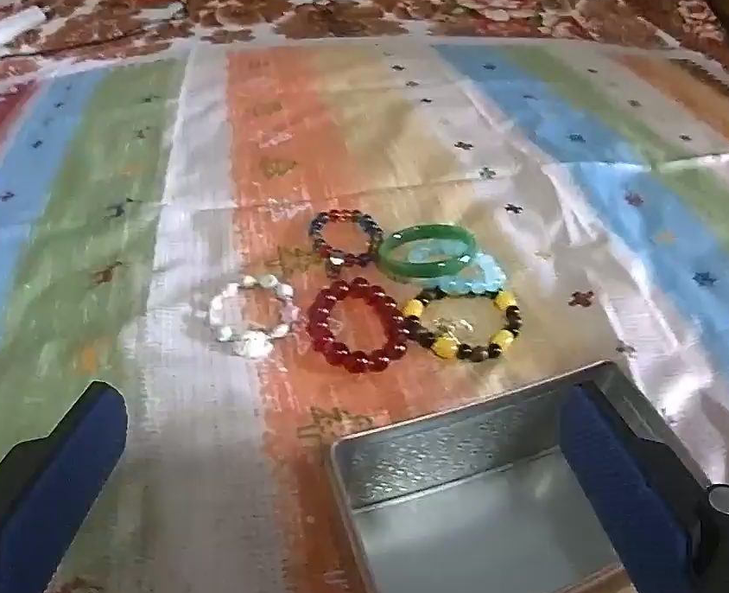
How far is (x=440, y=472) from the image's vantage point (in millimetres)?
245

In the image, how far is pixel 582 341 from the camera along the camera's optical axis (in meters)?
0.329

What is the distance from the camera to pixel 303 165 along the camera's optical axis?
48.4 cm

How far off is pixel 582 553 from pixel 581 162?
0.394 m

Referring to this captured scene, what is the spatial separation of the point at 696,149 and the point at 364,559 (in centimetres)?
63.6

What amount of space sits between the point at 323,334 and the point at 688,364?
0.250 metres

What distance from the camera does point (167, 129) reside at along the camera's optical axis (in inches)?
20.94

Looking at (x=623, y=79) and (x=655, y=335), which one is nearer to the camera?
(x=655, y=335)

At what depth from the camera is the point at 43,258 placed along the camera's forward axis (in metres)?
0.366

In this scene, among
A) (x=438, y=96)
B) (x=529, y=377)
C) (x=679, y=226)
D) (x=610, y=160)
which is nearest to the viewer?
(x=529, y=377)

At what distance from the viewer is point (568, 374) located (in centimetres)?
22.9

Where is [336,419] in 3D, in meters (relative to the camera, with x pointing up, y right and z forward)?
(-0.068, -0.015, 0.286)

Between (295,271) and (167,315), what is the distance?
0.319ft

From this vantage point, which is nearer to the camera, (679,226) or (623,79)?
(679,226)

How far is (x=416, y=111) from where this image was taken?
0.577 m

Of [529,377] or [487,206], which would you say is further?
[487,206]

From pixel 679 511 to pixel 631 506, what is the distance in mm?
12

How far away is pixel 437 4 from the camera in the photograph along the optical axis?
2.946ft

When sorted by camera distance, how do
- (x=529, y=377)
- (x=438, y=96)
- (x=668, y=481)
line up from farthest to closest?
(x=438, y=96)
(x=529, y=377)
(x=668, y=481)

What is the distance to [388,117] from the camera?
559 mm

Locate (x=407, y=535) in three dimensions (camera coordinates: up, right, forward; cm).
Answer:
(-11.4, 2.1, 23.5)

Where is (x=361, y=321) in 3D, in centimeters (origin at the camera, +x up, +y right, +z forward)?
(-1.6, -0.2, 34.6)

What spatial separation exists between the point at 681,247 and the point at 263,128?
0.434 m
